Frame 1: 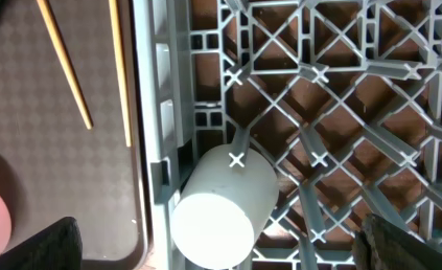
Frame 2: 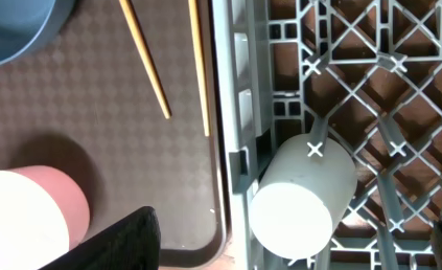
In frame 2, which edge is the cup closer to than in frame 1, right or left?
right
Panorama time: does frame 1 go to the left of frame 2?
no
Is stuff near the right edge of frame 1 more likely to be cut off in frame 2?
yes
